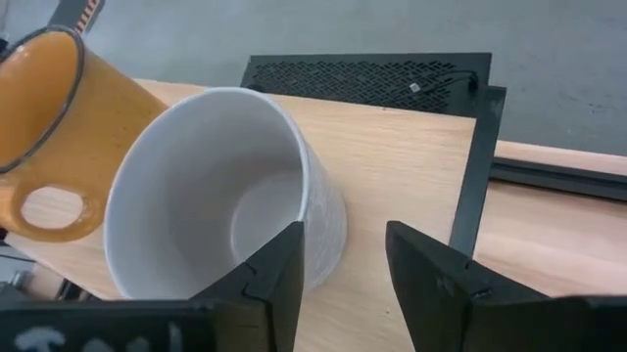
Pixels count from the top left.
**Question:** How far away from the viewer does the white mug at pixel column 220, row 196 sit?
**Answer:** Around 7.8in

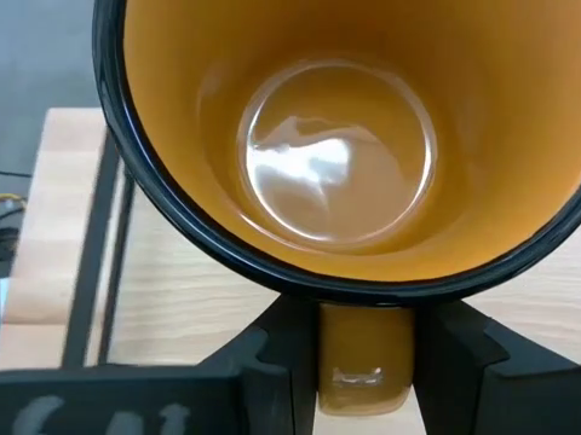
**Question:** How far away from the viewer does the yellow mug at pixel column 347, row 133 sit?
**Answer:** Around 5.0in

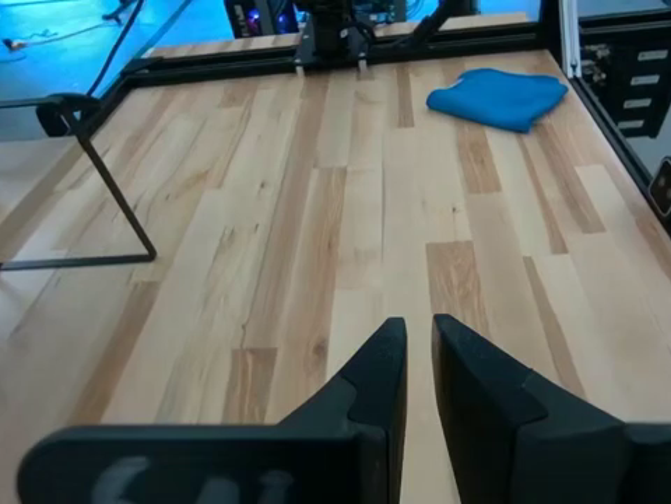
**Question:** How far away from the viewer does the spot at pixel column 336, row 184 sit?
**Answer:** Around 22.0in

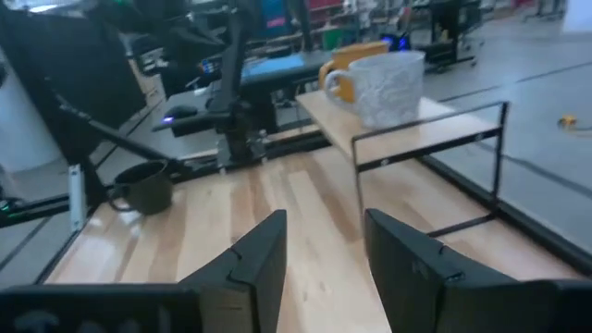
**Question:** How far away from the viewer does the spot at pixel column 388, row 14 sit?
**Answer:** Around 173.2in

